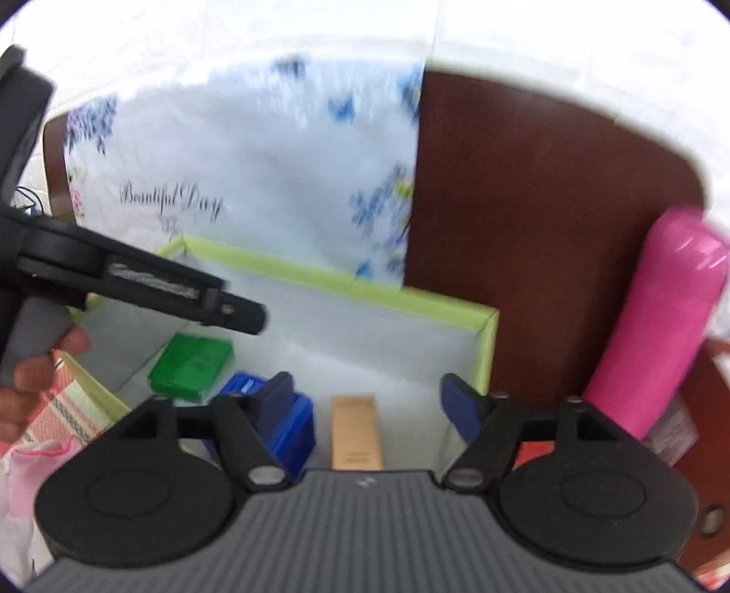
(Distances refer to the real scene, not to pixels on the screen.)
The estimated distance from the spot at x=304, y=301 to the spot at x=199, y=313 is 12.7 centimeters.
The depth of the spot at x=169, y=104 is 23.7 centimeters.
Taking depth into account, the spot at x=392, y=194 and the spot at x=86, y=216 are 43.1 centimeters apart.
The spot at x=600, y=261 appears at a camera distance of 19.2 centimeters.
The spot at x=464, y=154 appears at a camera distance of 19.5 centimeters.
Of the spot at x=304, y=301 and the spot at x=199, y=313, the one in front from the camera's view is the spot at x=199, y=313.
